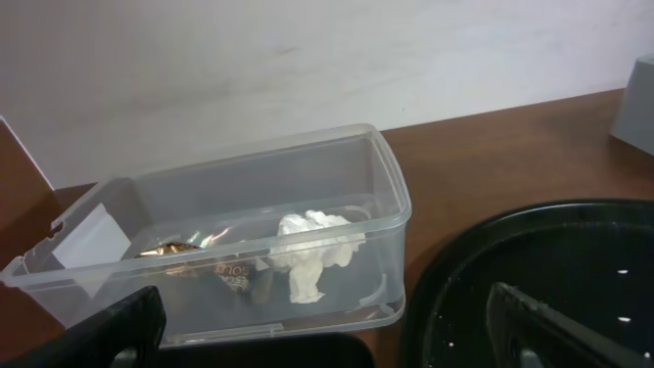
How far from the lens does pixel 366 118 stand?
61.1 centimetres

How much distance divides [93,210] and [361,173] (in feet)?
0.972

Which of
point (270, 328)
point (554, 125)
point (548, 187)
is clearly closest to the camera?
point (270, 328)

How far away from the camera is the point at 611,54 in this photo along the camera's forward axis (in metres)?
0.571

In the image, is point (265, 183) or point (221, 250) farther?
point (265, 183)

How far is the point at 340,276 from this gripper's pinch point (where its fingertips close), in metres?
0.199

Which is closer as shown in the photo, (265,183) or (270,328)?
(270,328)

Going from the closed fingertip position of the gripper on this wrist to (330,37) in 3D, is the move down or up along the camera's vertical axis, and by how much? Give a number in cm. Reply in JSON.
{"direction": "up", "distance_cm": 27.4}

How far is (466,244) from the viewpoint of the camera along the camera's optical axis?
1.031ft

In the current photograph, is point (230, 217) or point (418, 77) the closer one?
point (230, 217)

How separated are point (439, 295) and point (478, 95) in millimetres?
444

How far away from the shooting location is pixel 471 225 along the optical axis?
36.1 centimetres

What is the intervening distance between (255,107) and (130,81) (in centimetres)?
21.2

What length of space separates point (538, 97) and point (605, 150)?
20.3 centimetres

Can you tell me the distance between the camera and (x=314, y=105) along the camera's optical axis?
0.596 m

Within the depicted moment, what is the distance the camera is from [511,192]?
1.308 ft

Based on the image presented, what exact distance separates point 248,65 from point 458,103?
0.378m

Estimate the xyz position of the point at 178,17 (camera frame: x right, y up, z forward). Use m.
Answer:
(-0.233, 0.260, 0.514)

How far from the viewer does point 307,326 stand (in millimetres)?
280

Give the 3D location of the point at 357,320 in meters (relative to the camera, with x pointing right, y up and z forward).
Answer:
(0.025, -0.114, 0.277)

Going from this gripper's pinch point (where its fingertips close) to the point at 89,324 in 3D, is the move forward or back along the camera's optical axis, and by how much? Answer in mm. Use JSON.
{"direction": "back", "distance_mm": 25}

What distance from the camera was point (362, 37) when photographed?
0.541 metres

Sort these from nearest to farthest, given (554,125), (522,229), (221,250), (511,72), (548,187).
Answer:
(221,250) → (522,229) → (548,187) → (554,125) → (511,72)

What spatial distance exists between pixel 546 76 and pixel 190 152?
26.18 inches

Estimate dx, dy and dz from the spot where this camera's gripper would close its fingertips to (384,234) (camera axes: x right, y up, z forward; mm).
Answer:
(40, -1, 133)

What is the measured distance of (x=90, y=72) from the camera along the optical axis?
0.545 m

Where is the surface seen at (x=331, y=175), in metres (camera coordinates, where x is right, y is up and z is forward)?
(0.005, 0.012, 0.412)
